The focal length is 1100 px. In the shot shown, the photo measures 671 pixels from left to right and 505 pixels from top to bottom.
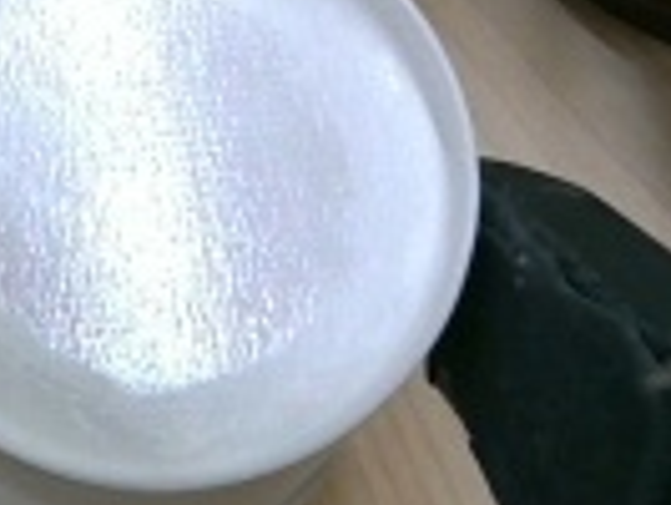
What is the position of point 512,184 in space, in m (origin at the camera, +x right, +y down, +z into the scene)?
(0.014, -0.006, 0.099)

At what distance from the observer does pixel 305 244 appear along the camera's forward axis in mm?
90

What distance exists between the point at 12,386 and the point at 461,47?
18.3 cm

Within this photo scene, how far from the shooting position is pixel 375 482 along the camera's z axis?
0.684ft

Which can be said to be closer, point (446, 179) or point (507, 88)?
point (446, 179)

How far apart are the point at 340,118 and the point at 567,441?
30mm

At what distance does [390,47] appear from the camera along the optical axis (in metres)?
0.097

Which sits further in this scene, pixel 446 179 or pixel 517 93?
pixel 517 93

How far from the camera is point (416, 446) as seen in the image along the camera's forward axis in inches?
8.29

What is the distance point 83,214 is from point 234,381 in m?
0.018

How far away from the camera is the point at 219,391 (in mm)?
84

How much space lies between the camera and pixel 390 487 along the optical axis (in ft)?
0.682

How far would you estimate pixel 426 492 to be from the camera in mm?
207

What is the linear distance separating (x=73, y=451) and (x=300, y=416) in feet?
0.056

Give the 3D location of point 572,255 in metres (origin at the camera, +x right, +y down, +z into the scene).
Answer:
(0.017, 0.000, 0.088)

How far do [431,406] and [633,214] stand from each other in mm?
54

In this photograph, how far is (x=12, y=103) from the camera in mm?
88

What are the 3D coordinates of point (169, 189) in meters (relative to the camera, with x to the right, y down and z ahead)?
(-0.014, -0.005, 0.089)

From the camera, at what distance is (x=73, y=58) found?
0.091 metres
